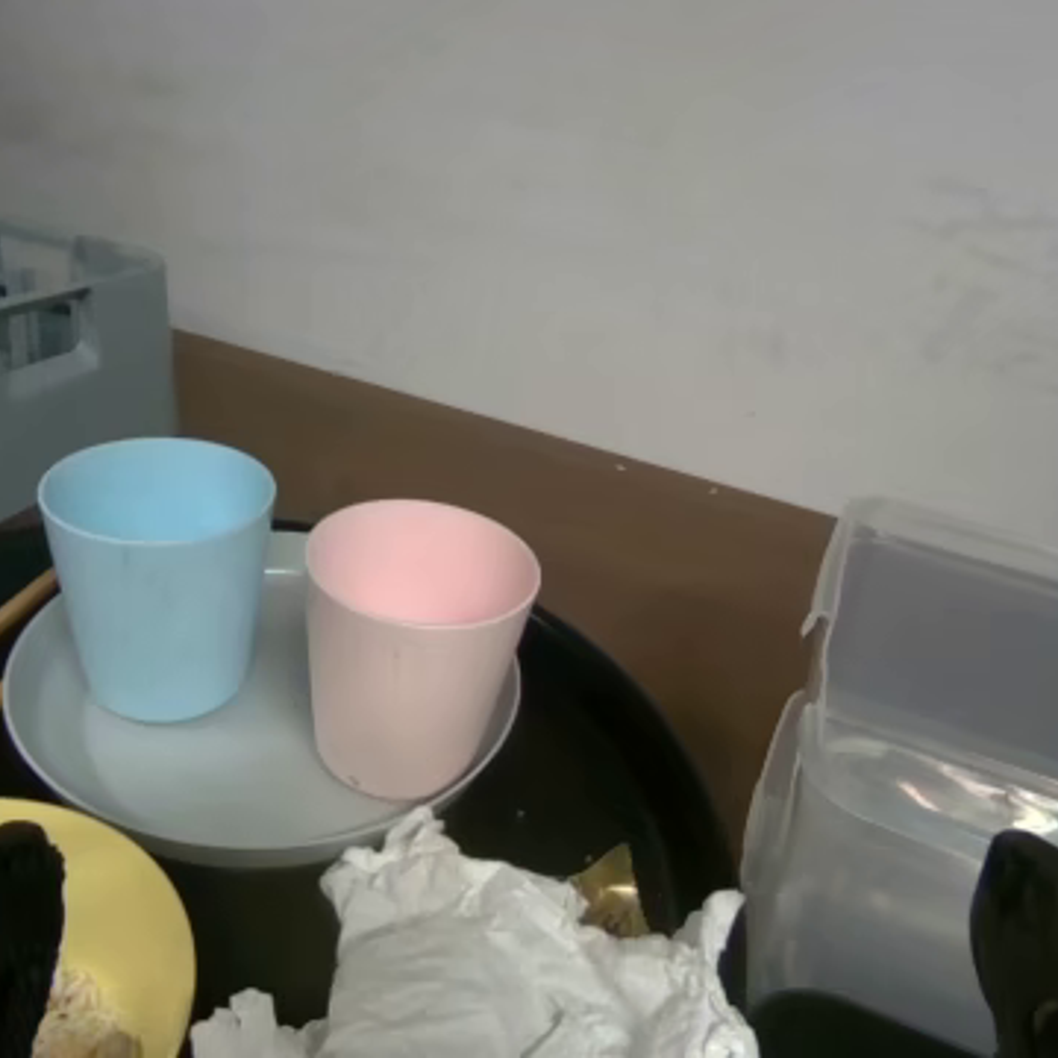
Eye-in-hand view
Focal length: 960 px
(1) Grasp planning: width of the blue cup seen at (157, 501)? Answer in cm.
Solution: roughly 6.5 cm
